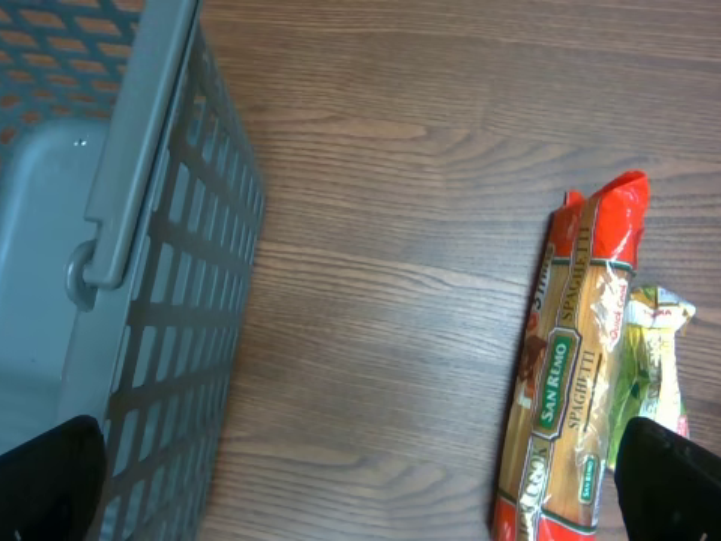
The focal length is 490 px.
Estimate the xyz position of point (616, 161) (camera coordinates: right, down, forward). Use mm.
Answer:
(216, -92, 413)

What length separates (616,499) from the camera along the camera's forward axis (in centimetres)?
8.1

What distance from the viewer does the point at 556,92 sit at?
0.43 m

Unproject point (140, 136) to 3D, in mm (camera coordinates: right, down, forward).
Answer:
(-75, -46, 164)

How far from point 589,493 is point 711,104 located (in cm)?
33.6

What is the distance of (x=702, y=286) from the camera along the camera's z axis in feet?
1.29

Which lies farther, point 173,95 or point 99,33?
point 99,33

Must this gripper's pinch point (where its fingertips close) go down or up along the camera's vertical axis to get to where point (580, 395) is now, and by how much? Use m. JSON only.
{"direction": "down", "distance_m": 0.053}

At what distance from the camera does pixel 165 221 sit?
20.1cm

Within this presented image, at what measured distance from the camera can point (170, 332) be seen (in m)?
0.23

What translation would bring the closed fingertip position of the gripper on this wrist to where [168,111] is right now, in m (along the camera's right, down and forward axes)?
(-0.067, -0.092, 0.080)

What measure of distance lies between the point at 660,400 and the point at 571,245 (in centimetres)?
12.2

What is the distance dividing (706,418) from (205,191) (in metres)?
0.41

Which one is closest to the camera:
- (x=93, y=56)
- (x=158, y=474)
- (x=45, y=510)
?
(x=45, y=510)

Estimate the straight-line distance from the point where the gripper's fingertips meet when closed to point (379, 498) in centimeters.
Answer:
33.2

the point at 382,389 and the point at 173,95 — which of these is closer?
the point at 173,95

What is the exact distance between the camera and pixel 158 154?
0.17m

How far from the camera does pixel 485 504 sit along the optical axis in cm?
38.5

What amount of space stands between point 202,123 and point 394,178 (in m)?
0.23

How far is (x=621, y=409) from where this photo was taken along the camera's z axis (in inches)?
13.88

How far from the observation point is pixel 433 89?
17.09 inches

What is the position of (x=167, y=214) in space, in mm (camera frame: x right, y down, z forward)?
(-80, -23, 201)

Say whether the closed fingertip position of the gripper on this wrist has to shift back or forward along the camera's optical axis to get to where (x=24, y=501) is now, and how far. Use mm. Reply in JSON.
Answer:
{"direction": "back", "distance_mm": 34}

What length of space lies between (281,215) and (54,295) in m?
0.21

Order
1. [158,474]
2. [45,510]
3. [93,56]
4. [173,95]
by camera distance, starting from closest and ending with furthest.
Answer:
[45,510] < [173,95] < [158,474] < [93,56]

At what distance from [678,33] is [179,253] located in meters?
0.46
